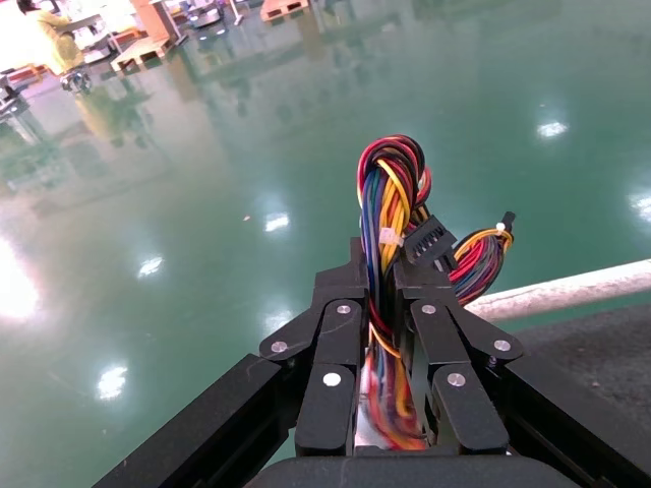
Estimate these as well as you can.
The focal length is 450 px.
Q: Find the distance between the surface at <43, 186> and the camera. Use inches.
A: 132in
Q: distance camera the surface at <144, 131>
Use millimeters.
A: 3656mm
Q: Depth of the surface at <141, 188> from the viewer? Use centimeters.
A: 287cm
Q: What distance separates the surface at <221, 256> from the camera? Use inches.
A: 83in
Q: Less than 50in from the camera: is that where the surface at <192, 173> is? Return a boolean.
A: false
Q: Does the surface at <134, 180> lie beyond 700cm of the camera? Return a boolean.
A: false
